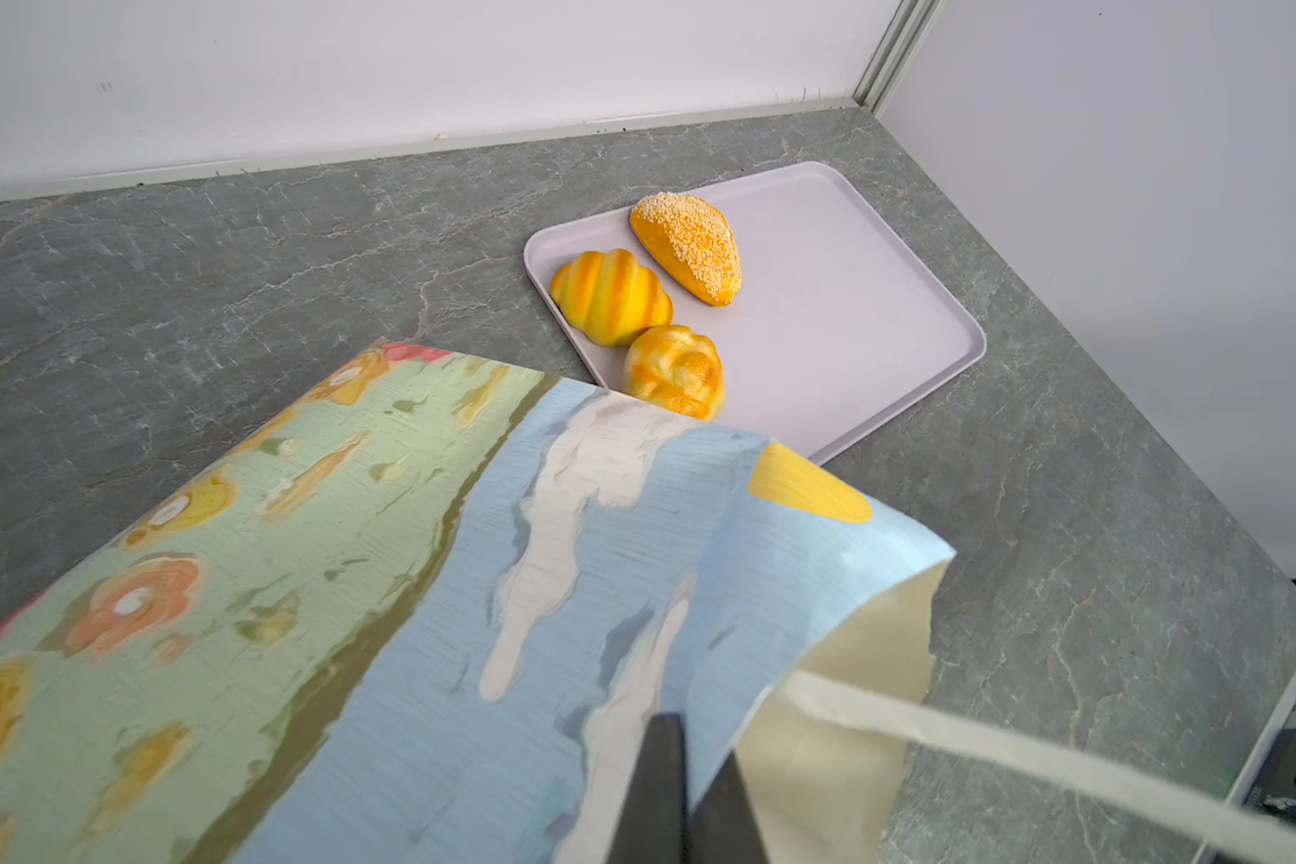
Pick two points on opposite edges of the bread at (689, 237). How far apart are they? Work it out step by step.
Physical size ~ 10.4 cm
Edges: (648, 197), (739, 287)
Size in the image = sqrt((739 - 648)**2 + (287 - 197)**2) = 128 px
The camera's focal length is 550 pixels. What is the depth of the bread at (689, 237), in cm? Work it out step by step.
Distance from the camera = focal length * physical size / size in the image = 550 * 10.4 / 128 = 44.7 cm
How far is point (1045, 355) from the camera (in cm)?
57.5
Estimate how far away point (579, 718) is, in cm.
13.4
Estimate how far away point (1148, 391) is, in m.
0.58
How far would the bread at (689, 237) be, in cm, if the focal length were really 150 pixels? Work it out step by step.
Distance from the camera = focal length * physical size / size in the image = 150 * 10.4 / 128 = 12.2 cm
